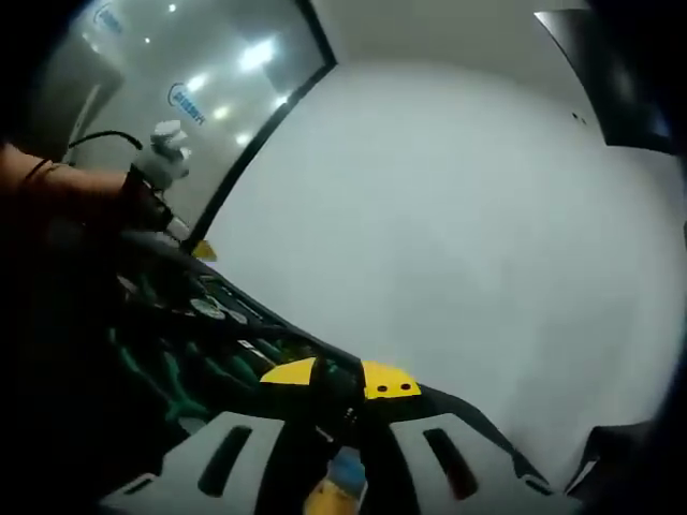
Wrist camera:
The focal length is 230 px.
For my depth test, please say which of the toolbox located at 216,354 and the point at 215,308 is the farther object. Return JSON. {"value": "point at 215,308"}
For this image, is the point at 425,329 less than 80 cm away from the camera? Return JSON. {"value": true}
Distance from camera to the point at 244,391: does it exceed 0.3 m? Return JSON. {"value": false}
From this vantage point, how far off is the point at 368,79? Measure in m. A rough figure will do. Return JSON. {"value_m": 1.01}
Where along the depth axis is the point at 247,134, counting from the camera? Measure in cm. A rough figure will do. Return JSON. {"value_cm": 97}
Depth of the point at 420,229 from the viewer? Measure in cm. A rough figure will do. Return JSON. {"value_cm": 67}
